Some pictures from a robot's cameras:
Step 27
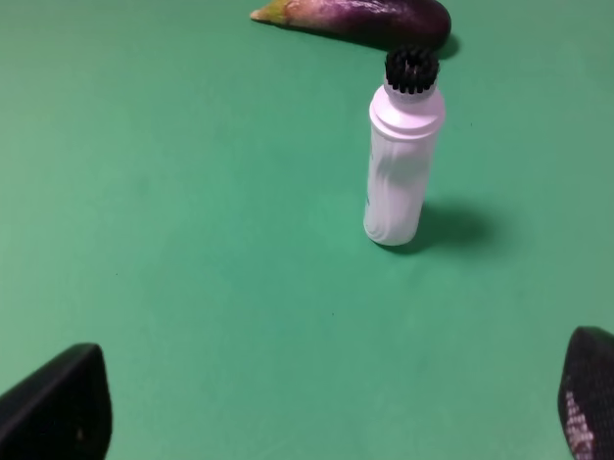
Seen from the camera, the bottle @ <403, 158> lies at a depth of 32.7 cm.
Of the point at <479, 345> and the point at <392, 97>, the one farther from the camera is the point at <479, 345>.
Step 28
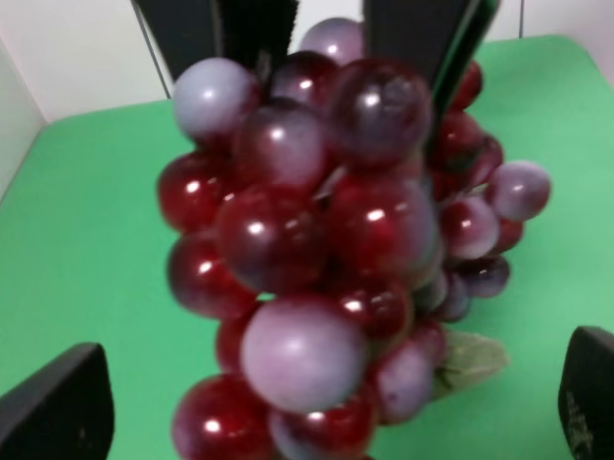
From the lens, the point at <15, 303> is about 39.7 cm away.
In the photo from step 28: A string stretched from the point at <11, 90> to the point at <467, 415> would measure 52.0 cm.
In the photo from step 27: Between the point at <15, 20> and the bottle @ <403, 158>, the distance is 40.0 cm.
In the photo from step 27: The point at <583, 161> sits 44.2 cm from the camera.
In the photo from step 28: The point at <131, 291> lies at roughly 38.3 cm from the camera.
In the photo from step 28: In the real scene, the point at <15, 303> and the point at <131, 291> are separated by 8.3 cm, point to point.
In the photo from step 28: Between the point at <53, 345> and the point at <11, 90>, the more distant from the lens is the point at <11, 90>.
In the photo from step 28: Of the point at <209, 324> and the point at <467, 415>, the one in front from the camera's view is the point at <467, 415>.
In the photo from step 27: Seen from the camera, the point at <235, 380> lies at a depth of 35.5 cm.
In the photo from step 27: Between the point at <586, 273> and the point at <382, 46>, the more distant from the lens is the point at <382, 46>.
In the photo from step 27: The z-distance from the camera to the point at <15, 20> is 53.1 cm.
